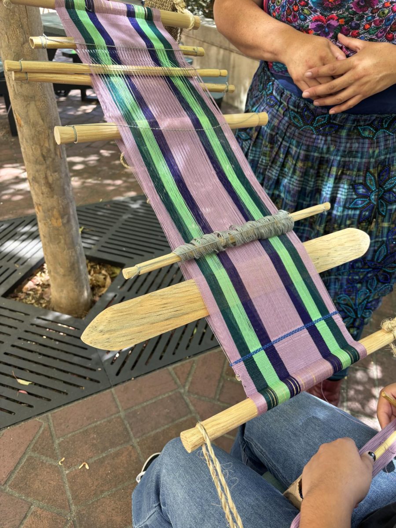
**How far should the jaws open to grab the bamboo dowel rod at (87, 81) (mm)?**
17 mm

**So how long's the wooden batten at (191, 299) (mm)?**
487 mm

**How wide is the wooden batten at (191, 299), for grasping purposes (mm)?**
61 mm

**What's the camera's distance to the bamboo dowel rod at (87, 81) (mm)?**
1018 mm

